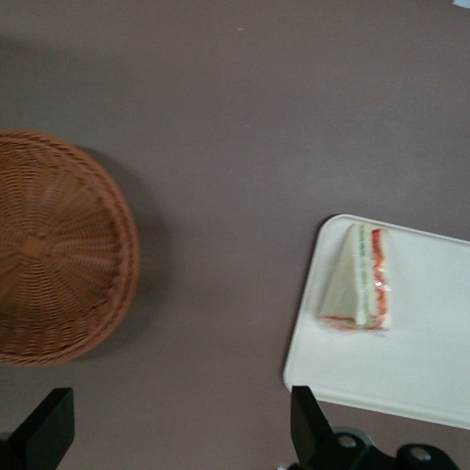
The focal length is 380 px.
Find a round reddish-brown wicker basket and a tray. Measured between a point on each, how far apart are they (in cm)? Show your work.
Round reddish-brown wicker basket: at (30, 235), depth: about 49.6 cm
Tray: at (459, 361), depth: about 54.1 cm
Offset in the image plane: about 61.7 cm
Depth offset = 54.1 - 49.6 = 4.5 cm
Distance = sqrt(offset in the image plane^2 + depth offset^2) = sqrt(61.7^2 + 4.5^2) = 61.9 cm
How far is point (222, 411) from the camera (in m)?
0.550
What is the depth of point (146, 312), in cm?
52.8
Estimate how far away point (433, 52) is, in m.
0.485
